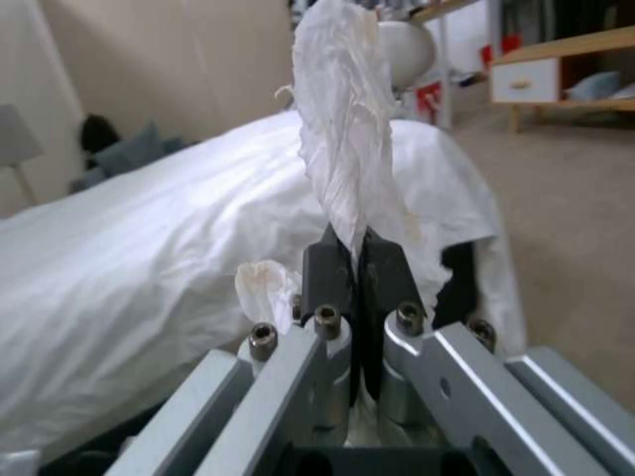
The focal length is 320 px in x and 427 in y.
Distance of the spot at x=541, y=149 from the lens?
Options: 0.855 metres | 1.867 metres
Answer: 1.867 metres
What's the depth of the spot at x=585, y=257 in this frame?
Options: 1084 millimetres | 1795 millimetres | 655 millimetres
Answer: 1084 millimetres
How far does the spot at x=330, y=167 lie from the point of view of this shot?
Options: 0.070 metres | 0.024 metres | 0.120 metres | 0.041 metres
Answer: 0.120 metres
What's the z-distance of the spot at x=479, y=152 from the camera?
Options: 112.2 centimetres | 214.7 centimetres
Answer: 214.7 centimetres
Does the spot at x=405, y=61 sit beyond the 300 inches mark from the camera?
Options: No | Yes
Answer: No
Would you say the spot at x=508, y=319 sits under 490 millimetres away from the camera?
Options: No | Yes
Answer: No
